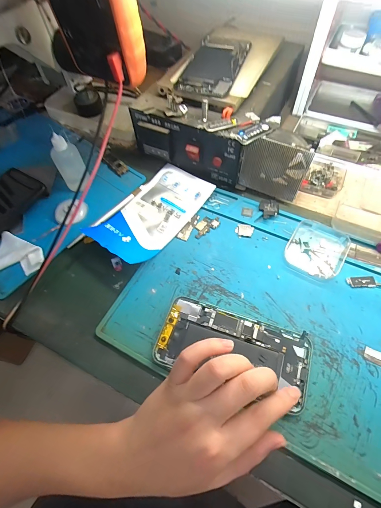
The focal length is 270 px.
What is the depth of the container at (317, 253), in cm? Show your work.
Endpoints: (290, 237), (343, 264)
True size ~ 7.1 cm
Apparent size = sqrt((343 - 290)**2 + (264 - 237)**2) = 59 px
Distance = focal length * true size / apparent size = 270 * 7.1 / 59 = 32.5 cm
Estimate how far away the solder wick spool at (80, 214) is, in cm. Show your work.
Endpoints: (54, 211), (87, 211)
True size ~ 4.6 cm
Apparent size = 87 - 54 = 33 px
Distance = focal length * true size / apparent size = 270 * 4.6 / 33 = 37.6 cm
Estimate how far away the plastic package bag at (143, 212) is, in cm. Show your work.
Endpoints: (109, 251), (202, 179)
True size ~ 15.6 cm
Apparent size = sqrt((202 - 109)**2 + (251 - 179)**2) = 118 px
Distance = focal length * true size / apparent size = 270 * 15.6 / 118 = 35.7 cm
